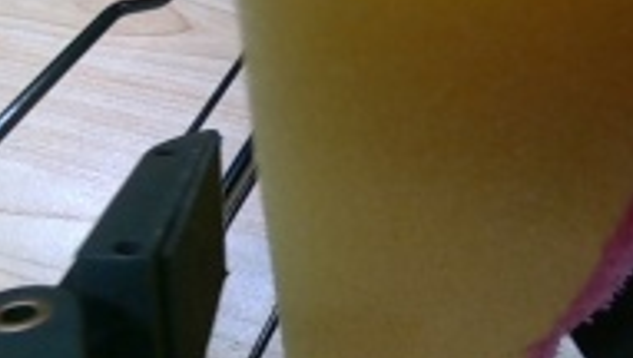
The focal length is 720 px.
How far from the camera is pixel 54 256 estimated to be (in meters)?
0.176

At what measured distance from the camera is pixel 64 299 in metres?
0.071

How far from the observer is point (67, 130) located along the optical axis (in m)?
0.197

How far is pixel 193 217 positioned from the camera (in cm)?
8.7

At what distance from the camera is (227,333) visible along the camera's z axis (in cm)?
16.3

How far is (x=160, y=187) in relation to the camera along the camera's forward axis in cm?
8.9

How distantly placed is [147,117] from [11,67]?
1.85 inches

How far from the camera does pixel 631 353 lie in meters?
0.083

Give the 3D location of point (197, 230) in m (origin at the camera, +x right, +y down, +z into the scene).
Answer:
(-0.015, 0.006, 0.088)

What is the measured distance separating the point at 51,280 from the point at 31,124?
0.050 meters

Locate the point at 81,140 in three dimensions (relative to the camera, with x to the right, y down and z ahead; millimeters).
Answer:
(-63, -10, 195)

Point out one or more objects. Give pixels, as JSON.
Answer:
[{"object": "yellow sponge", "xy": [488, 101]}]

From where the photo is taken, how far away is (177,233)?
80 mm

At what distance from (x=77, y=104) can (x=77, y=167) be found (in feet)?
0.072
